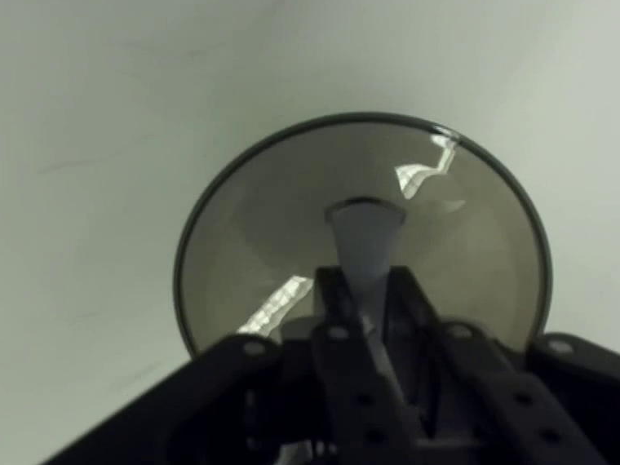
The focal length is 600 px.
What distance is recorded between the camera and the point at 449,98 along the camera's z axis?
0.246 metres

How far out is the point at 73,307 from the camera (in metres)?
0.276

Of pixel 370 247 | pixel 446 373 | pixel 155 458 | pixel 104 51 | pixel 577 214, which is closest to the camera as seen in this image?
pixel 155 458

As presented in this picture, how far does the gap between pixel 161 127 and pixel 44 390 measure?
0.150 metres

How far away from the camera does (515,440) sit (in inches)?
3.60

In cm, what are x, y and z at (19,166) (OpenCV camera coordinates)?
(-12.9, -2.9, 25.3)

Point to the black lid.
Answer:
(270,225)

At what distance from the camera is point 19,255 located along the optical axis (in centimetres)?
26.7

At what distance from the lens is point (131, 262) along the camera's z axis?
0.268 metres

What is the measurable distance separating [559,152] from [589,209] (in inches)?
1.12

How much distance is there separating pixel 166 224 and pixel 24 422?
0.137 m

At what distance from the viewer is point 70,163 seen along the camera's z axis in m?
0.253

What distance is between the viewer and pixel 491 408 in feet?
0.325

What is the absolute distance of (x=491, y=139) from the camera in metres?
0.251

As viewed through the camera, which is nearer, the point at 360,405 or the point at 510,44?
the point at 360,405

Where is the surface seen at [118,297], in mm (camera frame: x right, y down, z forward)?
(-90, 31, 274)
